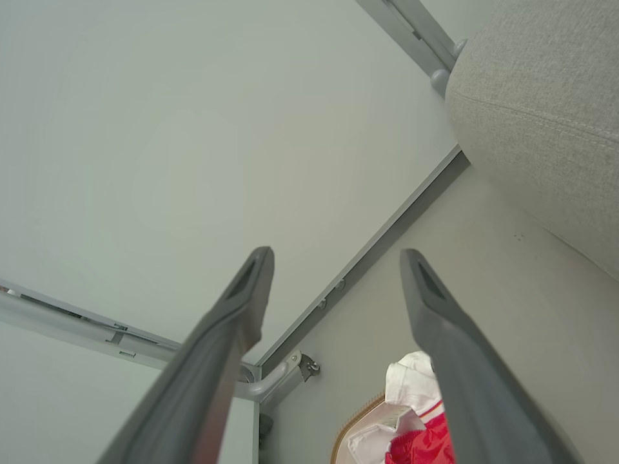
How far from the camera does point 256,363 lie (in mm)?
1077

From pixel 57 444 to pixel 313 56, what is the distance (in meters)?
0.921

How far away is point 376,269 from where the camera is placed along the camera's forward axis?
92.4cm

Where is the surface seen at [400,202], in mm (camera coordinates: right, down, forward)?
(238, -77, 814)

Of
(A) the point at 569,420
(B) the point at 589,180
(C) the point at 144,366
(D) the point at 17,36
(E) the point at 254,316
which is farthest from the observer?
(C) the point at 144,366

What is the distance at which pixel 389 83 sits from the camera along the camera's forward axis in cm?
67.7

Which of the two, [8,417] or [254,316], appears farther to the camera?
[8,417]

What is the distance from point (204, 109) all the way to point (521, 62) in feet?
1.885

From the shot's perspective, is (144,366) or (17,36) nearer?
(17,36)

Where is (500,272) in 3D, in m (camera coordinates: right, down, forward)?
(0.369, 0.078, 0.578)

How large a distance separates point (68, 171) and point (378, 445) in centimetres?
82.6

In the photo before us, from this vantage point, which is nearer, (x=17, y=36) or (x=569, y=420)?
(x=569, y=420)

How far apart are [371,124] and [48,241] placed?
2.659 feet

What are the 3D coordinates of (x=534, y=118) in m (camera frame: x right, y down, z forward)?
(0.194, -0.099, 0.264)

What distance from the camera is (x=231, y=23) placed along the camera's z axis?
608mm

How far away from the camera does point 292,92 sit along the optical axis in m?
0.673

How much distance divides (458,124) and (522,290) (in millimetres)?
326

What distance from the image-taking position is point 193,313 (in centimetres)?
93.3

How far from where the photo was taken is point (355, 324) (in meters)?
0.877

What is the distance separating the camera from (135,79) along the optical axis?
63.1cm

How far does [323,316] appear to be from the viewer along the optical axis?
1040mm

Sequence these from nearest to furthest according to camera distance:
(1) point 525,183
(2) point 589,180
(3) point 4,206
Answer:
(2) point 589,180 → (1) point 525,183 → (3) point 4,206

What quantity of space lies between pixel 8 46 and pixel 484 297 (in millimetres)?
984
